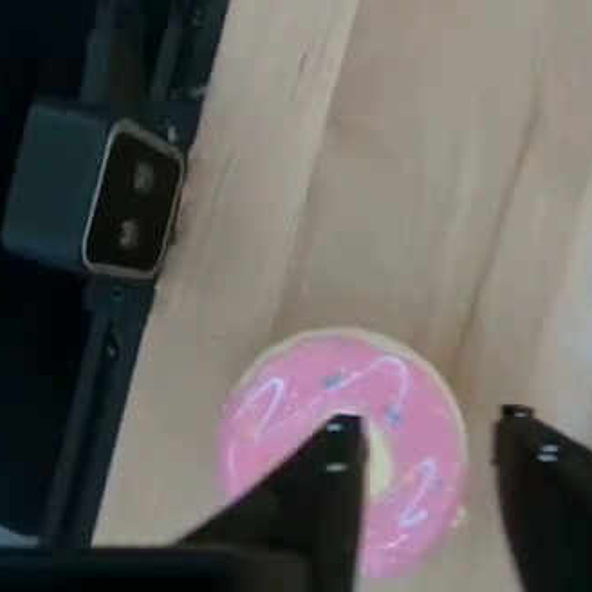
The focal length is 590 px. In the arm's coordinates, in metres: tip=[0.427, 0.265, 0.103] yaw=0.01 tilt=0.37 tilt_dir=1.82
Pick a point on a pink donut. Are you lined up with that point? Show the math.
Pink donut: pixel (410, 428)
Where the gripper would land: (426, 389)
Error right in the picture ~ -0.005 m
Error up in the picture ~ -0.012 m
Picture right, in the arm's axes = (cos(yaw), sin(yaw)) = (cos(0.01), sin(0.01)) = (1.000, 0.010)
Picture up, in the arm's axes = (-sin(yaw), cos(yaw)) = (-0.010, 1.000)
Move = error right * picture right + error up * picture up = -0.005 * (1.000, 0.010) + (-0.012) * (-0.010, 1.000) = (-0.005, -0.012) m
New position = tip + move = (0.427, 0.265) + (-0.005, -0.012) = (0.422, 0.253) m
Distance to move = sqrt((-0.005)**2 + (-0.012)**2) = 0.013 m
Lined up (within 0.02 m)? 0.013 < 0.02, so yes
